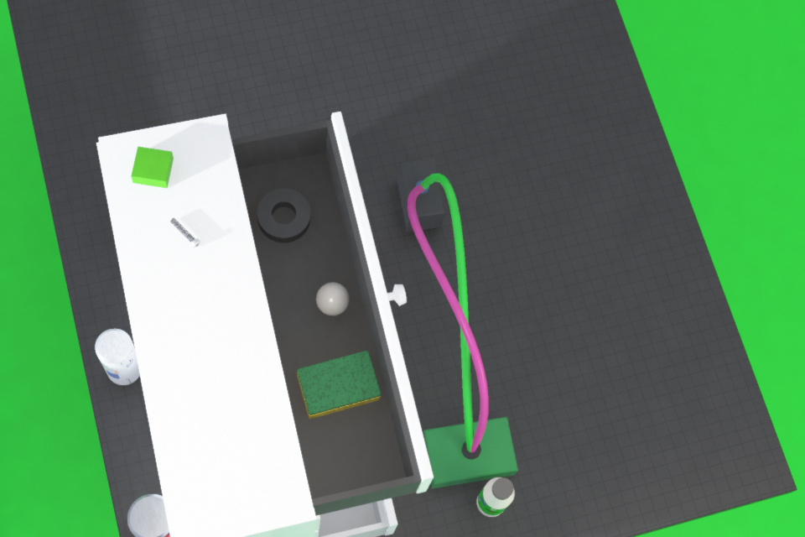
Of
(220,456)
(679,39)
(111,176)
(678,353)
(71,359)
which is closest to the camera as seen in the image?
(220,456)

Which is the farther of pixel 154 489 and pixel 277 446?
pixel 154 489

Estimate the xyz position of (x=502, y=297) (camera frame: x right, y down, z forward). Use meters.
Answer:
(0.161, 0.047, 2.129)

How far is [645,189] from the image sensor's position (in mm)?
2212

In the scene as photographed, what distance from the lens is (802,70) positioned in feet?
9.985

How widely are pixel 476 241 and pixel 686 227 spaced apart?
0.352m

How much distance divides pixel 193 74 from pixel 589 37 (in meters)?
0.684

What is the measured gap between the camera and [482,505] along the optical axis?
6.479 feet

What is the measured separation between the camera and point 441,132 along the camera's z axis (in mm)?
2217

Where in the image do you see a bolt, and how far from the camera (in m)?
[185,233], 1.611 m

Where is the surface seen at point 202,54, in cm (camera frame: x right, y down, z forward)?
(-33.7, -36.0, 223.1)

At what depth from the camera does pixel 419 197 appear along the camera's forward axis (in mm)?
2105

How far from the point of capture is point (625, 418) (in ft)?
6.819

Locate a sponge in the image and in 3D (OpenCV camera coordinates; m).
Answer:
(339, 384), at (-0.079, 0.146, 1.661)

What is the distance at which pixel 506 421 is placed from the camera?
2.019 m

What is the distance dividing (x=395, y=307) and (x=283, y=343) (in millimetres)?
434

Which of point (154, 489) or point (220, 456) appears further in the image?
point (154, 489)

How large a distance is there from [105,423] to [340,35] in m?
0.764

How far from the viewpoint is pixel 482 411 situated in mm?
1916
